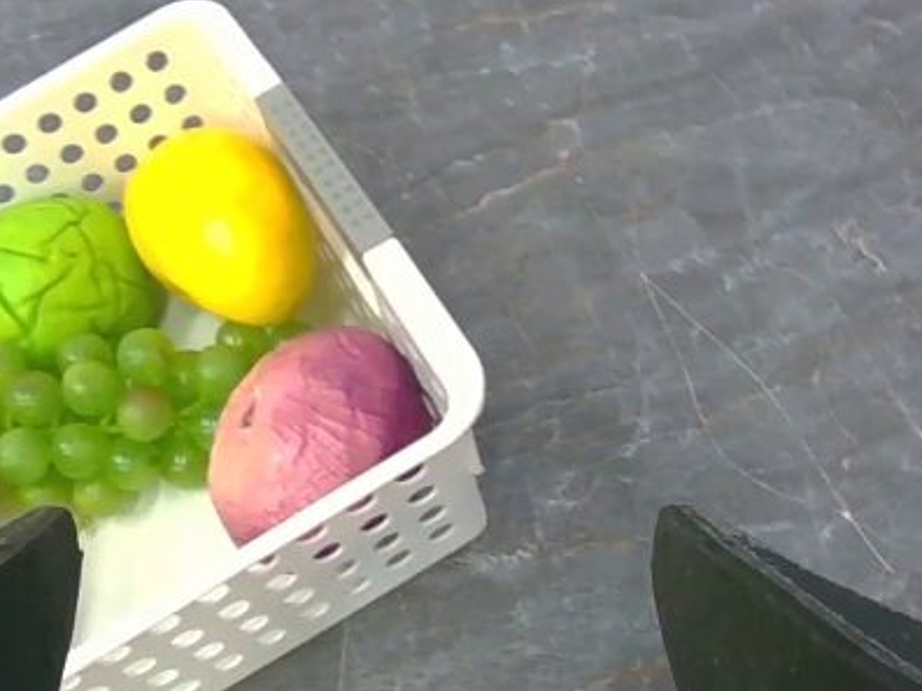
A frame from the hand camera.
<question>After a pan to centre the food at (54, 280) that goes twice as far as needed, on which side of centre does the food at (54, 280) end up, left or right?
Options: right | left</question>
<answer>right</answer>
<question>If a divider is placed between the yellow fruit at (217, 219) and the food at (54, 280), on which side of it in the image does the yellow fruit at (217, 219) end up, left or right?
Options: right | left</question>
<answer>right</answer>
